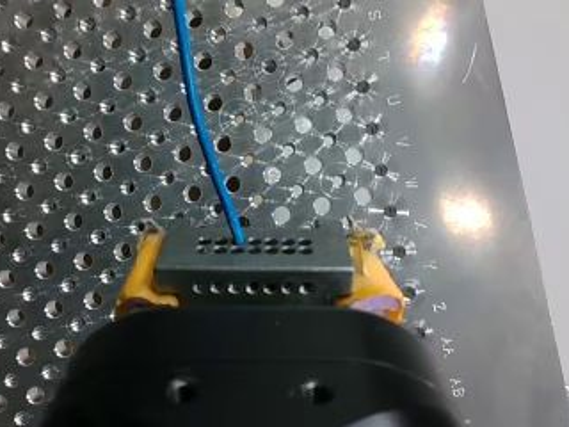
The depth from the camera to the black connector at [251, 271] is 11 centimeters.
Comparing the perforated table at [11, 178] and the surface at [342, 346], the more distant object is the perforated table at [11, 178].
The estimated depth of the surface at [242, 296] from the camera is 11 centimeters.
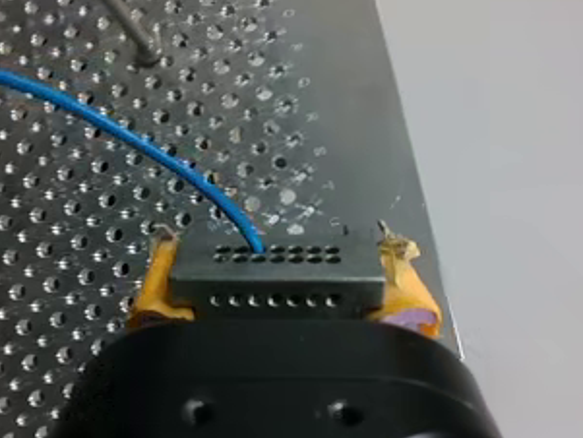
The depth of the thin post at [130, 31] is 31 centimeters.
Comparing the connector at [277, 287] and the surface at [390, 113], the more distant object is the surface at [390, 113].
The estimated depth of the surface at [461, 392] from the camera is 8 centimeters.
